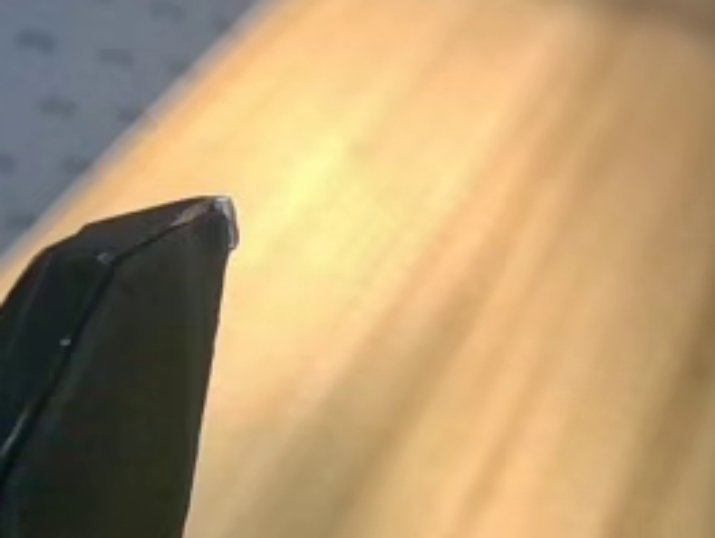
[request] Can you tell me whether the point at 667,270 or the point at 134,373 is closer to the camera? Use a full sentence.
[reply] Of the point at 667,270 and the point at 134,373, nearest the camera position is the point at 134,373.
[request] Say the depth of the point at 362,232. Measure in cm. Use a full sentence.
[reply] The distance from the camera to the point at 362,232 is 31.9 cm.
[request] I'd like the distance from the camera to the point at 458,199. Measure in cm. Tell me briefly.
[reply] The depth of the point at 458,199 is 32.6 cm.
